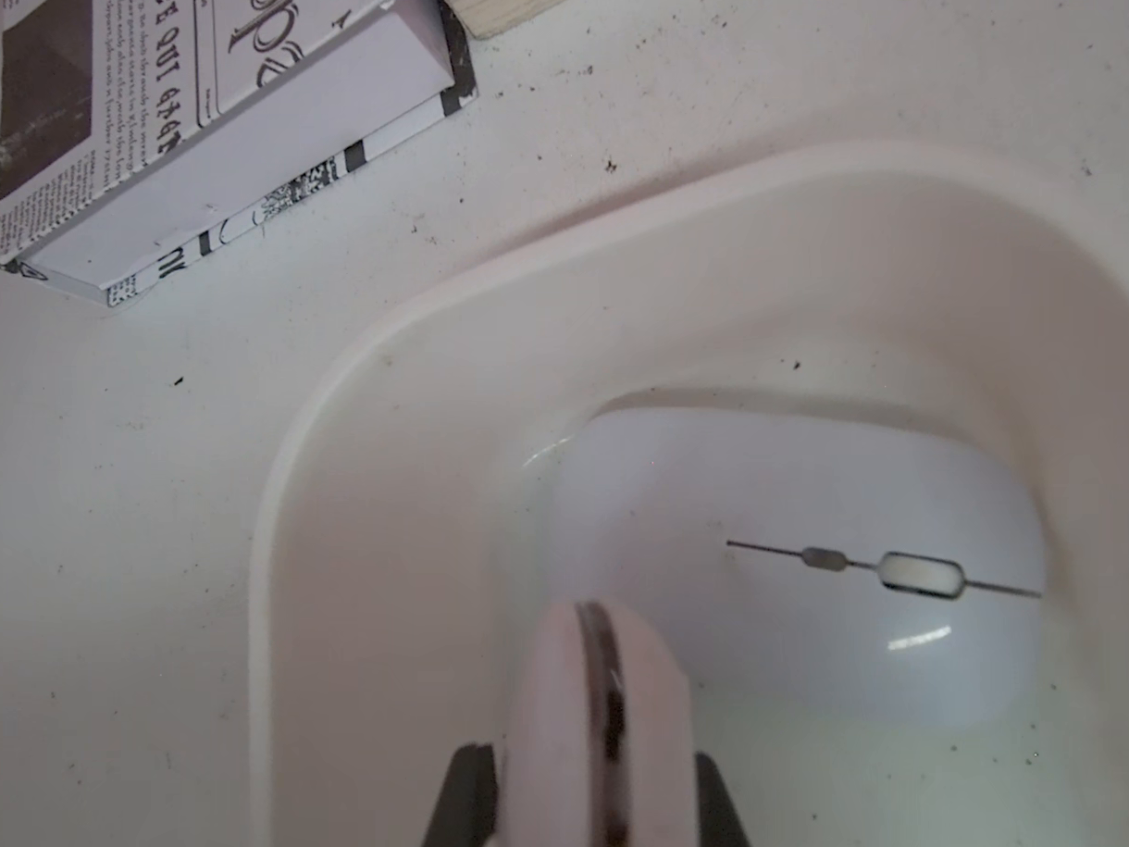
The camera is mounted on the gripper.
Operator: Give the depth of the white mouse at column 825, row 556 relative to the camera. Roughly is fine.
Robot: about 12 cm
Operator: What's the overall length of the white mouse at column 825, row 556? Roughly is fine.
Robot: about 11 cm
